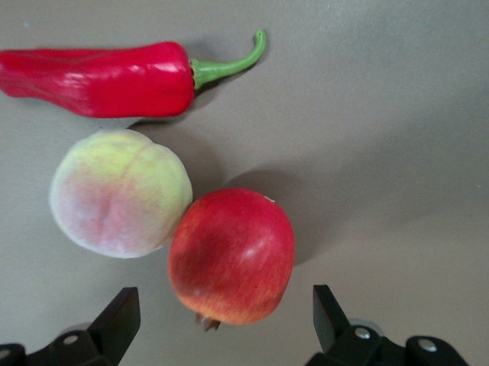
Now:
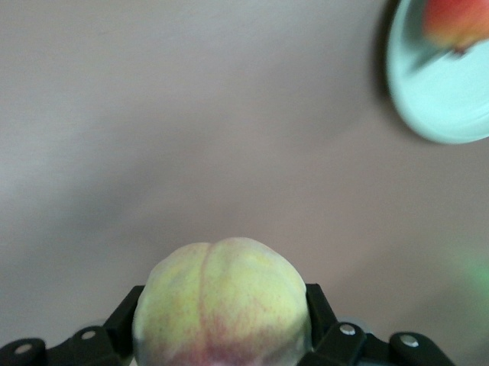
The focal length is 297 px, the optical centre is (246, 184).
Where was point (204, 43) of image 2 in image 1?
out of view
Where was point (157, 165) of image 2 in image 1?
out of view
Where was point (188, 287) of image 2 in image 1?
moved
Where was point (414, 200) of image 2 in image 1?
out of view
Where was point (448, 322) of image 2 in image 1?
out of view
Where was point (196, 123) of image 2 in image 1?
out of view
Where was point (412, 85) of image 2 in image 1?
out of view
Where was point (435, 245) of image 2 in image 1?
out of view
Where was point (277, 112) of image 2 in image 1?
out of view
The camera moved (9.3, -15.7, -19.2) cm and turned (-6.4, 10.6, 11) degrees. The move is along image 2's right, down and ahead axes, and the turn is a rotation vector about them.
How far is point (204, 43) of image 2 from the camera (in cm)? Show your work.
Match in image 1: out of view, so can't triangulate
Estimated depth ≈ 29.0 cm
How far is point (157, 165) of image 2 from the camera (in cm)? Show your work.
Match in image 1: out of view, so can't triangulate
Estimated depth ≈ 33.2 cm
